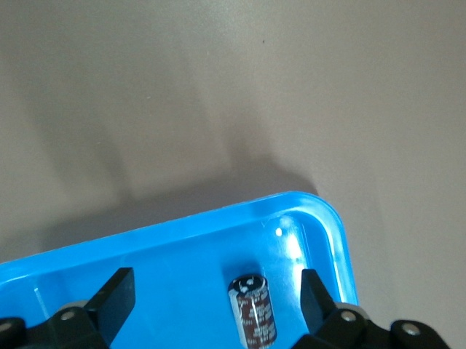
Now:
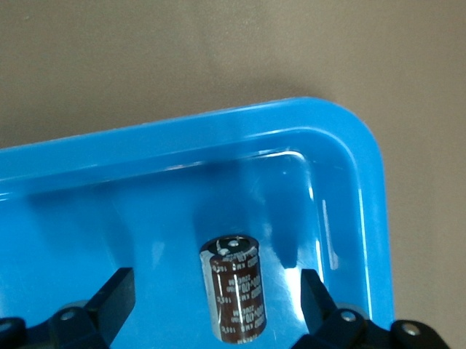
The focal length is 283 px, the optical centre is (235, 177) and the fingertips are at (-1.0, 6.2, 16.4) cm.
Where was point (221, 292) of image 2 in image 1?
[245, 317]
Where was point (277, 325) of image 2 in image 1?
[285, 333]
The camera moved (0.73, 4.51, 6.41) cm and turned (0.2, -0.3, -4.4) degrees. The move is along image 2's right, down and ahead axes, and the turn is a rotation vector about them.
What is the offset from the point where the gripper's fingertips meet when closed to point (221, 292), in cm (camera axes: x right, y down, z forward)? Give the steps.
Match in image 1: (245, 317)
Lens distortion: small
Without the rotation = (245, 317) rotated by (-0.2, 0.3, 4.4) degrees = (236, 319)
Shift in y = 319 - 292 = 27 px
Pixels from centre = 319 - 177 = 142 px
Depth = (focal length × move down - pixels from centre × move ahead) / shift = (283 × 4.51 - 142 × 6.41) / 27 = (1276.33 - 910.22) / 27 = 366.11 / 27 = 13.6 cm
Right of the camera = (x - centre x) × depth / focal length = (221 - 235) × 13.6 / 283 = -0.7 cm
Down from the camera = (y - centre y) × depth / focal length = (292 - 177) × 13.6 / 283 = 5.5 cm
Offset = (right, down, depth) - fingertips = (-0.7, 5.5, 13.6) - (-1.0, 6.2, 16.4) = (0.3, -0.7, -2.8) cm
Is that point where the fingertips would close? maybe
